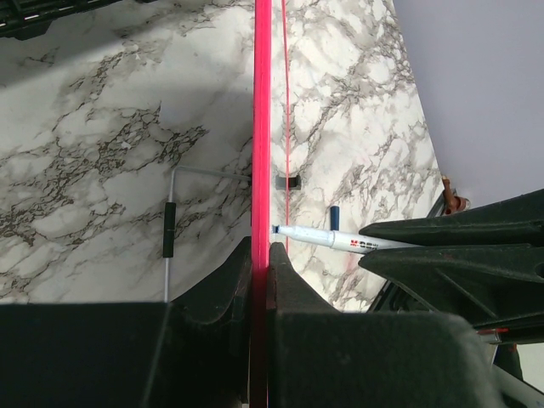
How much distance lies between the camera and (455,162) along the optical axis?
799 millimetres

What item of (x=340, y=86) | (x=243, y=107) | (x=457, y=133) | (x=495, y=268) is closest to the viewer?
(x=495, y=268)

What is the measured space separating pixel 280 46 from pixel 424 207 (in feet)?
1.596

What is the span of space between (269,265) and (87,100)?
25.8cm

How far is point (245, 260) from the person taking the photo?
114 mm

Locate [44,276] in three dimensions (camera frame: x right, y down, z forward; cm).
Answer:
(-17.8, 5.3, 25.6)

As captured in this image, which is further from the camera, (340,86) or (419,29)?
(419,29)

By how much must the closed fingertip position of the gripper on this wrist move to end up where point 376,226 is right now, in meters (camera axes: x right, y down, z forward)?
(0.061, -0.009, 0.028)

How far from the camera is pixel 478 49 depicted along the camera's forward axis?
0.652 meters

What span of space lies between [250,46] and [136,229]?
0.854ft

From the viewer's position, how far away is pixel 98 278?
282 mm

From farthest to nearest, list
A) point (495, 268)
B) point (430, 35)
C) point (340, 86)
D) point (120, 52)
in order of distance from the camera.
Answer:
point (430, 35) > point (340, 86) > point (120, 52) > point (495, 268)

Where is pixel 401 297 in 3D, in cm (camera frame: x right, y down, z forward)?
(24.2, 16.9, 63.0)

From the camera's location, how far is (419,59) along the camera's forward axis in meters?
0.720

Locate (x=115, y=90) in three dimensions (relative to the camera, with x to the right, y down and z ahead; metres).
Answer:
(-0.143, -0.106, 0.297)

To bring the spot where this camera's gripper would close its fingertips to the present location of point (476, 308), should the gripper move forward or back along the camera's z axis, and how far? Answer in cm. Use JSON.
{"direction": "forward", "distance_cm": 3.6}

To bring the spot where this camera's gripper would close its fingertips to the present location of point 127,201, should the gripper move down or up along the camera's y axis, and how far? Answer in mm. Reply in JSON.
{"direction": "up", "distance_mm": 24}

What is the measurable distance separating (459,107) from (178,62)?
642mm

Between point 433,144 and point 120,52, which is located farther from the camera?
point 433,144

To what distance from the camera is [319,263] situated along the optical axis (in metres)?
0.480

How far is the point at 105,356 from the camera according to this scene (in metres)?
0.030

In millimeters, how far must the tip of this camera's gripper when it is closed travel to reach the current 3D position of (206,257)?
219

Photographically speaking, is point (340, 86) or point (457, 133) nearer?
point (340, 86)

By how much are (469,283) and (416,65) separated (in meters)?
0.691

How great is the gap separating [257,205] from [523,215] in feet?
0.451

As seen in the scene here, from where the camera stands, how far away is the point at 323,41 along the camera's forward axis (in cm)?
51.0

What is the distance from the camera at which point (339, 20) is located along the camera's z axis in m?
0.541
